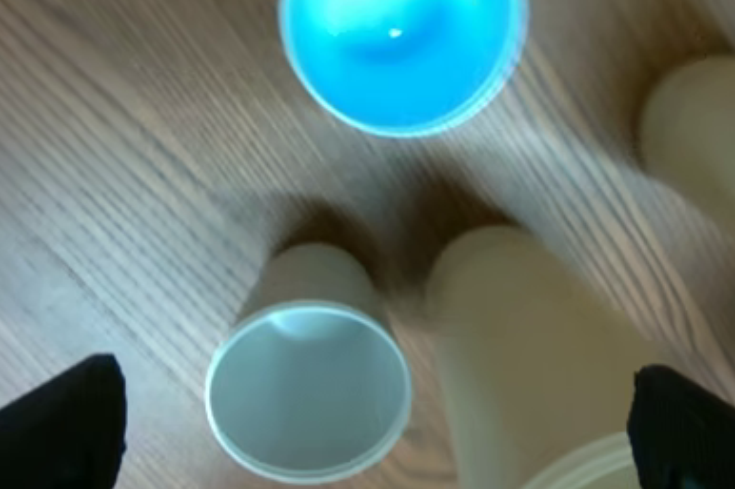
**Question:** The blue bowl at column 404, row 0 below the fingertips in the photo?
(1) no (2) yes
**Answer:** (1)

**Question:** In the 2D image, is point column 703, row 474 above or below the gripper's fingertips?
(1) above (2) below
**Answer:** (2)

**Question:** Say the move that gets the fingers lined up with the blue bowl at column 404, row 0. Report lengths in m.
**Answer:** 0.009 m to the right, then 0.018 m up

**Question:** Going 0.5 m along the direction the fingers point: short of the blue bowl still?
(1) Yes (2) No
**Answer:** (2)

